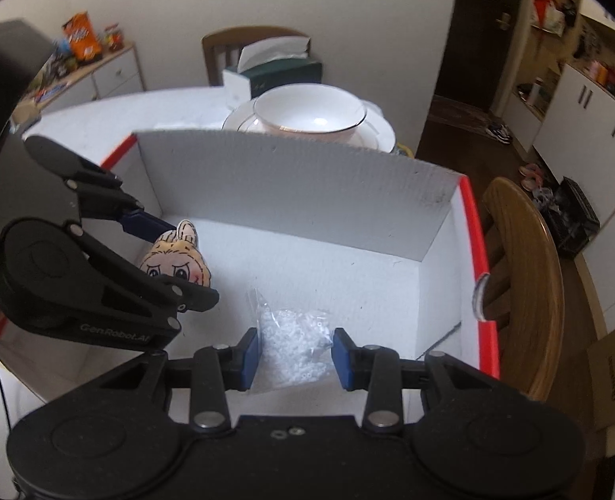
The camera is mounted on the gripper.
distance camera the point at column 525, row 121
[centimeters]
179 centimeters.
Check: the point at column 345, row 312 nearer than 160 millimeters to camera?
No.
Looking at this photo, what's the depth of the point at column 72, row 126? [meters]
0.47 meters.
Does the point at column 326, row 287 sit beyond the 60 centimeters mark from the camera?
No.
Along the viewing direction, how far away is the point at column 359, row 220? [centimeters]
25 centimeters.
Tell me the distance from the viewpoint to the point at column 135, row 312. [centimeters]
11 centimeters.
